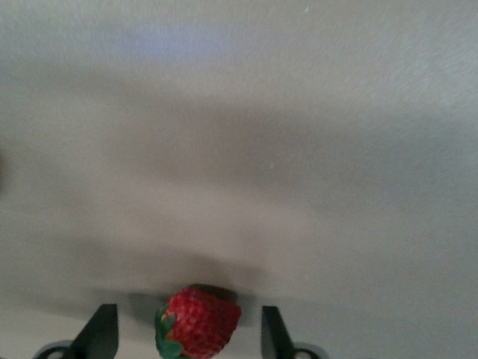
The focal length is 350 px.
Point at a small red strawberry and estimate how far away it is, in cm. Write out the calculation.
Location: (195, 325)
Opposite edges: (157, 314), (225, 343)
Size in the image = sqrt((225 - 157)**2 + (343 - 314)**2) = 74 px
Physical size ~ 3.2 cm
Depth = focal length * physical size / size in the image = 350 * 3.2 / 74 = 15.1 cm
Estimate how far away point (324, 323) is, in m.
0.164
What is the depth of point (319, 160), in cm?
13.6
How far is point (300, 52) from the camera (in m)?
0.122
